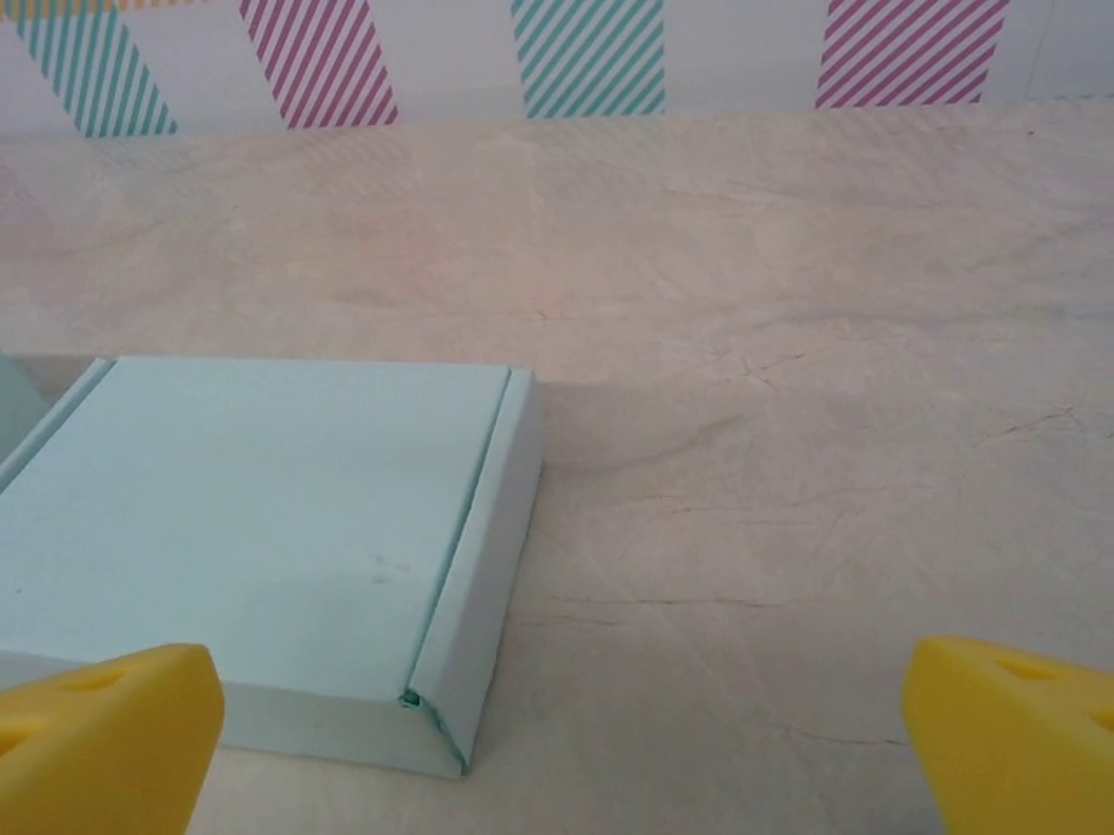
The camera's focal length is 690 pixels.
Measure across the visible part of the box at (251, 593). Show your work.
True span ≈ 10.9 cm
Edge pixels: (231, 744), (284, 363)
Span in the image = √((284 − 231)² + (744 − 363)²) = 385 px
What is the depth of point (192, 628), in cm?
15.5
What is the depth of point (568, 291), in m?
0.295
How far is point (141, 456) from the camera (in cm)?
19.7
